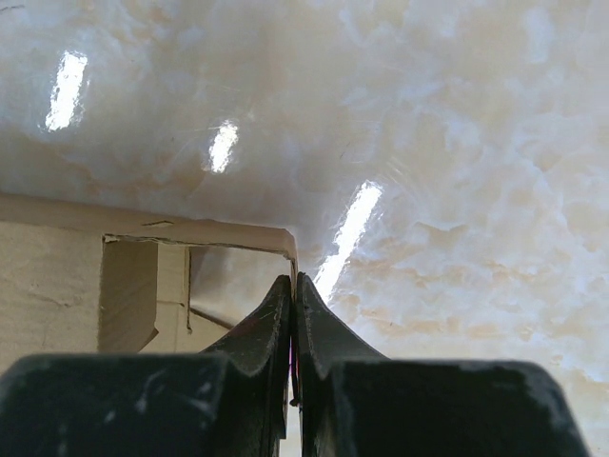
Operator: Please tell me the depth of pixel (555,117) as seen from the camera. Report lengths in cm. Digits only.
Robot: 19.2
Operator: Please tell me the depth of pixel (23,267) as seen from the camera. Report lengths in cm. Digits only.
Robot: 11.2
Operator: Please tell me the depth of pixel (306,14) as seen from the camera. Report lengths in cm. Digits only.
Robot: 17.7
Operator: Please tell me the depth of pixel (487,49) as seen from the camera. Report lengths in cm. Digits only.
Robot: 18.3
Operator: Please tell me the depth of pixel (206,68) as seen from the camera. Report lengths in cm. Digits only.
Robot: 18.1
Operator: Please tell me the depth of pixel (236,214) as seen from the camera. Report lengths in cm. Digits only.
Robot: 20.0
